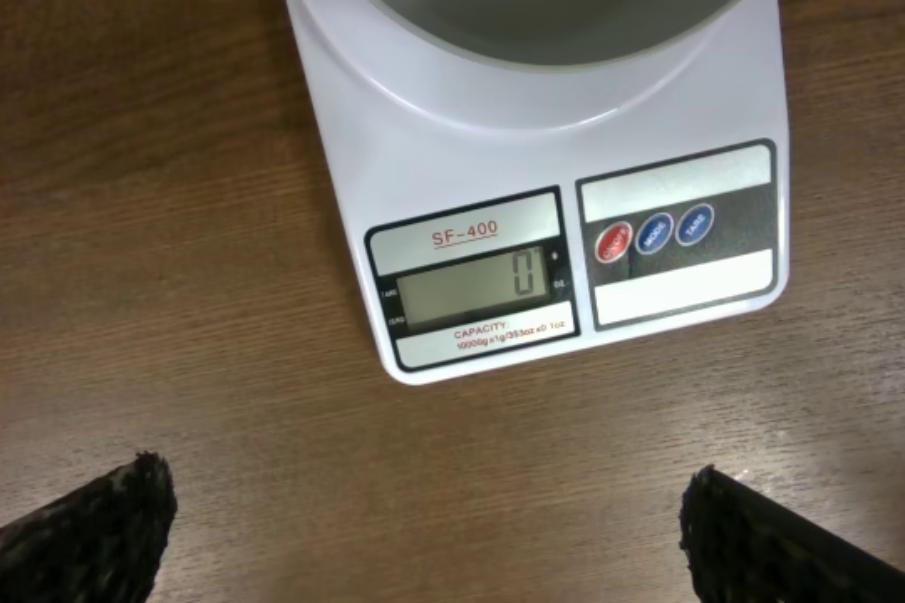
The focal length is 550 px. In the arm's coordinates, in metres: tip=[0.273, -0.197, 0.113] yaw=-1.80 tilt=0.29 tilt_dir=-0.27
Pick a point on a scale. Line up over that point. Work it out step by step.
Scale: pixel (555, 133)
Going straight down, the gripper lands at: (433, 347)
Error right in the image ≈ 0.039 m
Error up in the image ≈ 0.075 m
Image right, in the arm's axes = (cos(yaw), sin(yaw)) = (cos(-1.80), sin(-1.80)) = (-0.227, -0.974)
Image up, in the arm's axes = (-sin(yaw), cos(yaw)) = (0.974, -0.227)
Move = error right × image right + error up × image up = 0.039 × (-0.227, -0.974) + 0.075 × (0.974, -0.227) = (0.064, -0.055) m
Target = tip + move = (0.273, -0.197) + (0.064, -0.055) = (0.337, -0.252) m
Distance to move = √(0.064² + (-0.055)²) = 0.084 m
Lined up before the move (within 0.02 m)? 0.084 ≥ 0.02, so no
